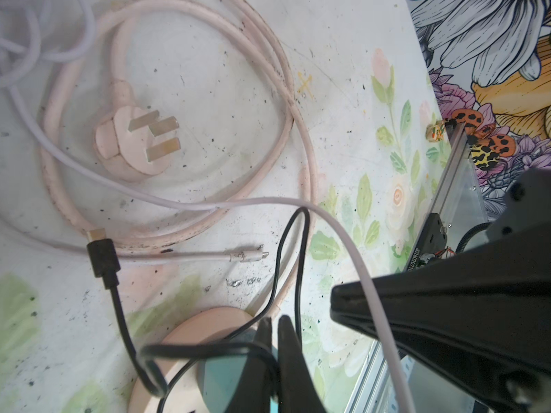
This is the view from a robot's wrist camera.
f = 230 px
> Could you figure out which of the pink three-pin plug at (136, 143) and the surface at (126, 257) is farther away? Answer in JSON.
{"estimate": "surface at (126, 257)"}
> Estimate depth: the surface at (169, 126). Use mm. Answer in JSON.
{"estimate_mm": 126}
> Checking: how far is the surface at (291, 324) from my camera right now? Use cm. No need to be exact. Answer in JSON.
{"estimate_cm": 9}
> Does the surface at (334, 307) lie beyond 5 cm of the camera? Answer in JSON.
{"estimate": true}
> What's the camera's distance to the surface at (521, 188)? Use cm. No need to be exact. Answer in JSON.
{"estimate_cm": 10}
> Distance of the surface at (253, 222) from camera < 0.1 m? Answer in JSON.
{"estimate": false}
